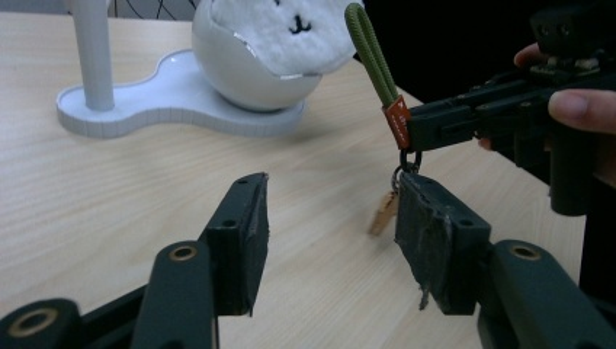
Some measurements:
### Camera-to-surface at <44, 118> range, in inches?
9.6

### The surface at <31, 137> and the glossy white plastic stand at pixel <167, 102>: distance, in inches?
4.0

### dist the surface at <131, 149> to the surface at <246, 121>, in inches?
4.1

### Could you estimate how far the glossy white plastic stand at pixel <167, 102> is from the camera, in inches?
11.3

